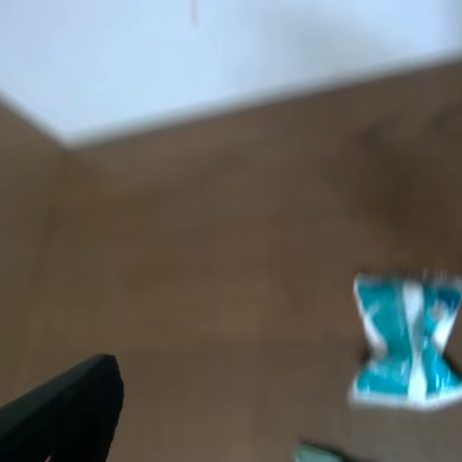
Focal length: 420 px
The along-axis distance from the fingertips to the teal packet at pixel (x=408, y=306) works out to 0.280 m.
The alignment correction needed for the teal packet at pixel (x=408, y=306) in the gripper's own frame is 0.122 m to the right and 0.184 m down.
